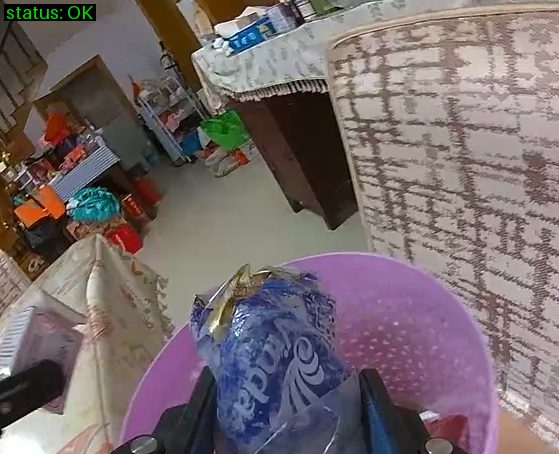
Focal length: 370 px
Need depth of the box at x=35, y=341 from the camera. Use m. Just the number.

0.14

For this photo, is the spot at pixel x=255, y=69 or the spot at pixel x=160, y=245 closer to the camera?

spot at pixel x=255, y=69

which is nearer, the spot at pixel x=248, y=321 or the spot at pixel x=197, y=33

spot at pixel x=248, y=321

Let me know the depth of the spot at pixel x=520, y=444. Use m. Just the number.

0.26

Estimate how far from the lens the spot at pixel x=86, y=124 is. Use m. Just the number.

4.25

